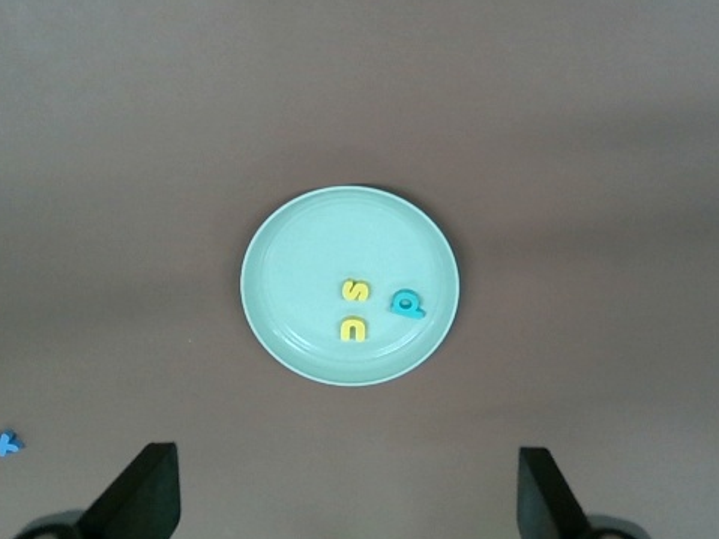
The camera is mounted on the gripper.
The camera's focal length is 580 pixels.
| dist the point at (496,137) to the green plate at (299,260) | 8.2 inches. |
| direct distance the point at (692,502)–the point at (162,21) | 28.5 inches. |
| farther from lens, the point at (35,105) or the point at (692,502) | The point at (692,502). |
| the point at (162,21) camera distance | 18.7 inches. |
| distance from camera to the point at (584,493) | 25.0 inches. |
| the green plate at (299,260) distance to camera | 21.4 inches. |
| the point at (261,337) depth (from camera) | 21.7 inches. |
